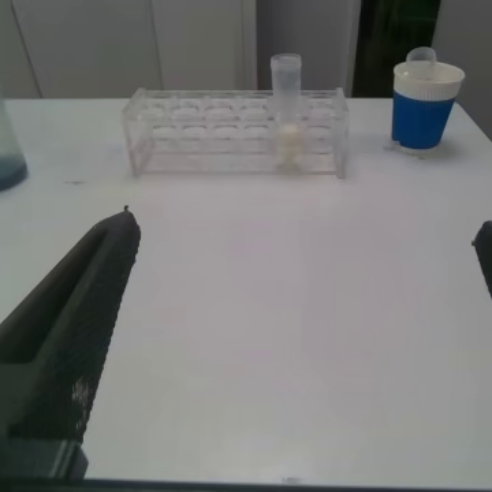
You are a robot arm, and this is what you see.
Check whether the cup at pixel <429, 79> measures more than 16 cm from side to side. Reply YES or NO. NO
